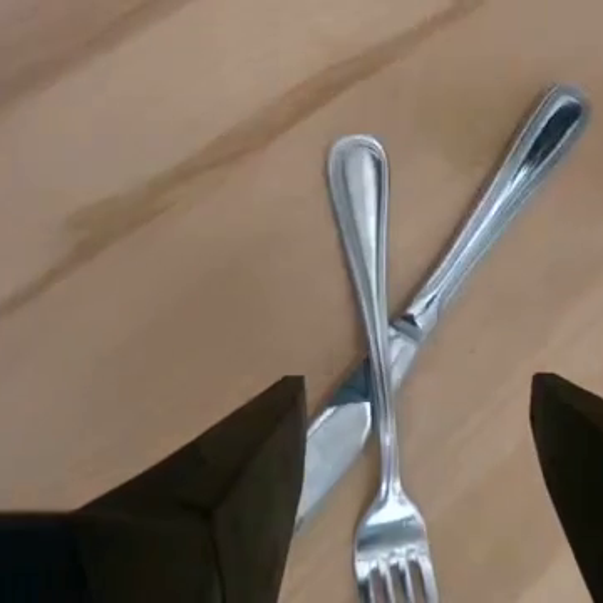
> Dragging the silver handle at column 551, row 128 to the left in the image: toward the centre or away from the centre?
toward the centre
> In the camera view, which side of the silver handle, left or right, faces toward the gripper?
left
